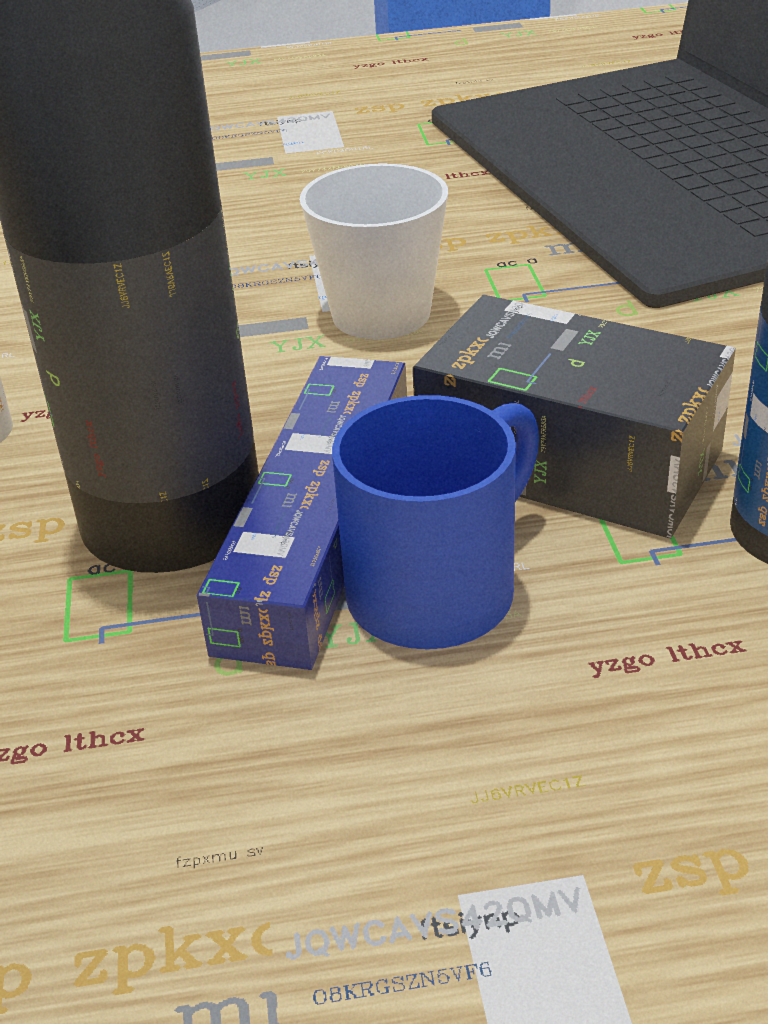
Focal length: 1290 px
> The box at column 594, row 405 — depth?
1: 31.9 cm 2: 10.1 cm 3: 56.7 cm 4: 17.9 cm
3
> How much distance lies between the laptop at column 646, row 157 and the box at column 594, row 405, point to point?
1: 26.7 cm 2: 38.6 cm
2
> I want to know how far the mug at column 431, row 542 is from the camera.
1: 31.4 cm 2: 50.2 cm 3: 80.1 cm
2
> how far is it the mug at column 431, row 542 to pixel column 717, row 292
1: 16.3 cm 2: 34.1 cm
2
